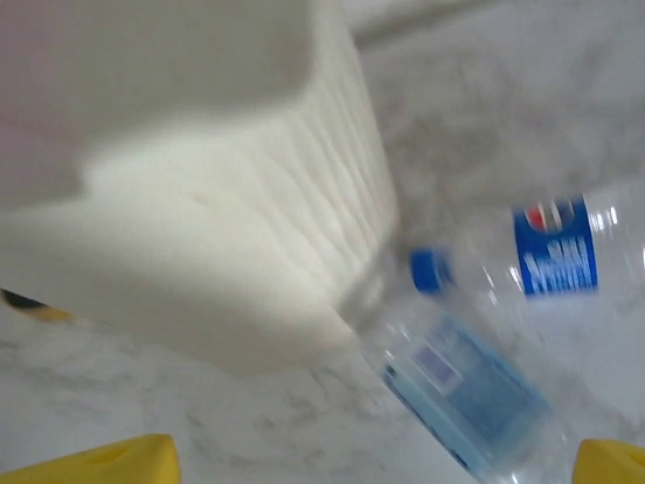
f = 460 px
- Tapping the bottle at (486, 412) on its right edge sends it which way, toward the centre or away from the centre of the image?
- toward the centre
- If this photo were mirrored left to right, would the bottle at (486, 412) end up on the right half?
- no
